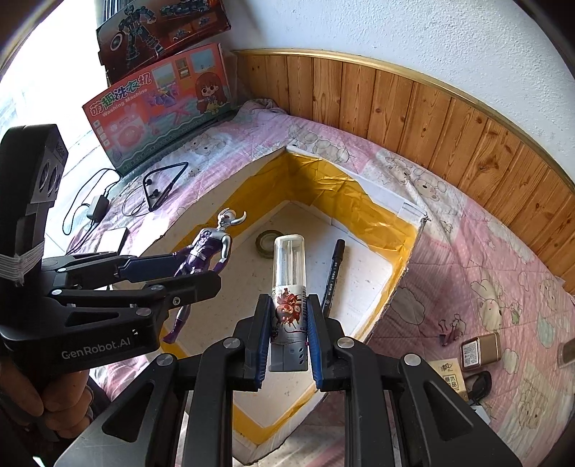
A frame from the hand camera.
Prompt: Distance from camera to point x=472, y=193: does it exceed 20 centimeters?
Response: Yep.

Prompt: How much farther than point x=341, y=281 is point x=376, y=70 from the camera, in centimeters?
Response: About 5.1 centimeters.

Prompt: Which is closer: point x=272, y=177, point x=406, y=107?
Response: Point x=272, y=177.

